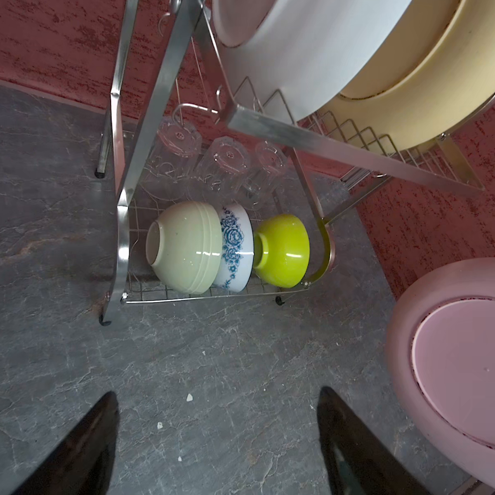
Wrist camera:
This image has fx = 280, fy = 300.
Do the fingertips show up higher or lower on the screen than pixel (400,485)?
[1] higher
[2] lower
[1]

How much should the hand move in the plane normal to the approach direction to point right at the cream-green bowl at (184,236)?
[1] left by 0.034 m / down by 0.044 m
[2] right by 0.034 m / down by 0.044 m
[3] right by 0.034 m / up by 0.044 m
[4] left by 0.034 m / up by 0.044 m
[1]

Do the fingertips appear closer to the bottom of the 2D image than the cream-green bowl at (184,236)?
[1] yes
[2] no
[1]

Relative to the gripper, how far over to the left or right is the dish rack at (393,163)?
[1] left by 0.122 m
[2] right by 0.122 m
[2]

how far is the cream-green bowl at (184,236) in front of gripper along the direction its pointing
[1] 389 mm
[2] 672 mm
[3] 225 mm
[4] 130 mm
[3]

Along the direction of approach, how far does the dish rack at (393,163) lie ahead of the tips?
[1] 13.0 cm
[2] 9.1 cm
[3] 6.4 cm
[1]

